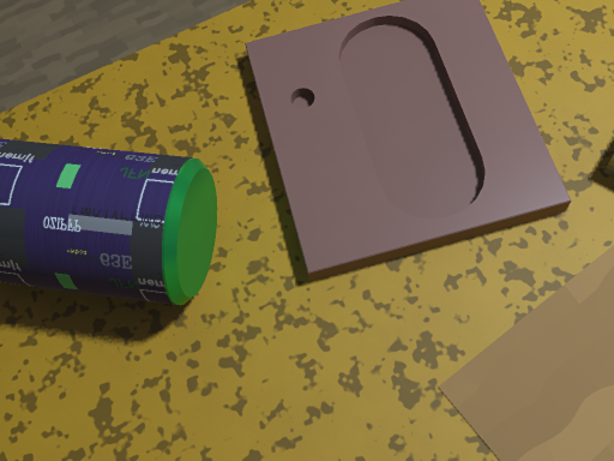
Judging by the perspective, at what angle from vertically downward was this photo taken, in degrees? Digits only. 24
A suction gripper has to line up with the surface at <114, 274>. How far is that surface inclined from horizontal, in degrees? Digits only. 61
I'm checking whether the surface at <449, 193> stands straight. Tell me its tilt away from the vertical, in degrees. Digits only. 90
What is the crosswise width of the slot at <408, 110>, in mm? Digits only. 51
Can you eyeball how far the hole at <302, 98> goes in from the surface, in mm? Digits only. 7
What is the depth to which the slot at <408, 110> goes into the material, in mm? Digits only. 7
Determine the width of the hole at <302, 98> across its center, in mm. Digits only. 13
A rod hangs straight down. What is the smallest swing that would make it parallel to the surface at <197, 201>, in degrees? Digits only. 0
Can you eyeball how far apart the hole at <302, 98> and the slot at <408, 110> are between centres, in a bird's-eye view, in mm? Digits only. 54
